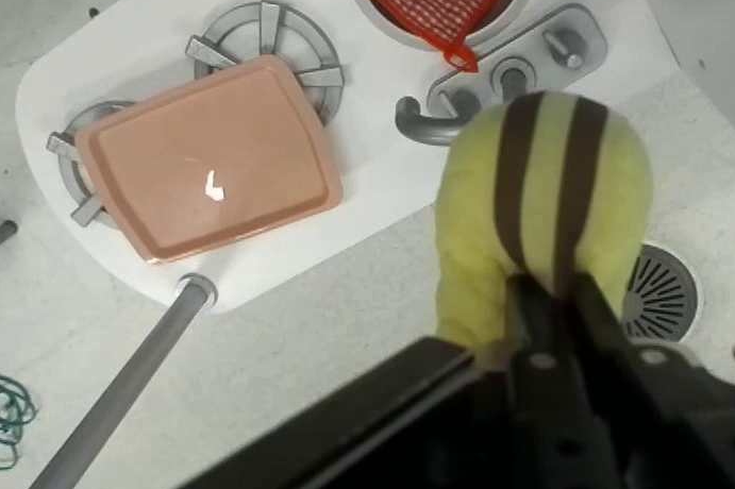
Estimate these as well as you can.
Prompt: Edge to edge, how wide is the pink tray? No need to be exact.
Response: Approximately 15 centimetres

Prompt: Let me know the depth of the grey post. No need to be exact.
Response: Approximately 61 centimetres

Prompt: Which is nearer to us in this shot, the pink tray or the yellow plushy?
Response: The yellow plushy

